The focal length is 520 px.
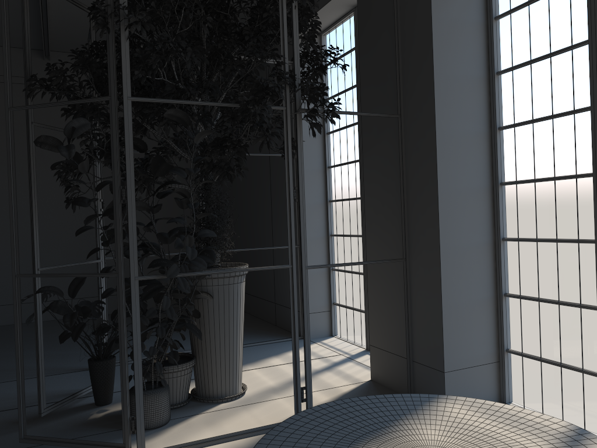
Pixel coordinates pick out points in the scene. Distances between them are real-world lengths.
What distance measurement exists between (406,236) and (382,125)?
98 cm

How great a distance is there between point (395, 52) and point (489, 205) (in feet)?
4.66

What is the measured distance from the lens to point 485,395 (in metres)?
3.92

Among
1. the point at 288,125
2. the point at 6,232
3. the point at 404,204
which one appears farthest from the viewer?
the point at 6,232

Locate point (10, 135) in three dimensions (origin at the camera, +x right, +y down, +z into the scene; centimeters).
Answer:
(-189, -58, 340)

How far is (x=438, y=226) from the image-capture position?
375cm

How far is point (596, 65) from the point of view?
10.4ft

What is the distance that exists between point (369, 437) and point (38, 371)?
8.65 ft

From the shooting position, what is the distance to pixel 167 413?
149 inches

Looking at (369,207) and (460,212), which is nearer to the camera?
(460,212)

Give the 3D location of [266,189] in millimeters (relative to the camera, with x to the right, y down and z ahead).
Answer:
(-460, -485, 7349)

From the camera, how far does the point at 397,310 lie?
4244mm

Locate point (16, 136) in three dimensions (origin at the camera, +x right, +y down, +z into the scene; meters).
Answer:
(-4.42, -1.37, 8.10)

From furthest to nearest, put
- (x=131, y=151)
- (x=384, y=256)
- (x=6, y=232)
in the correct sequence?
(x=6, y=232) → (x=384, y=256) → (x=131, y=151)

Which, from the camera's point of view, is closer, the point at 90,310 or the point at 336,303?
the point at 90,310

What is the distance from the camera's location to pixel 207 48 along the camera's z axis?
3995 mm

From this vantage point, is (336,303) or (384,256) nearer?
(384,256)

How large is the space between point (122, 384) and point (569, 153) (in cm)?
324

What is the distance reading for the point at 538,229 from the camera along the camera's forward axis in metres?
3.64

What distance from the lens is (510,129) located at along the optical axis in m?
3.84

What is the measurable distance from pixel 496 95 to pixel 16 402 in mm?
4654

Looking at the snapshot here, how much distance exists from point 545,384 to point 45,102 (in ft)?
26.4

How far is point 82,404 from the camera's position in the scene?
4.29 metres
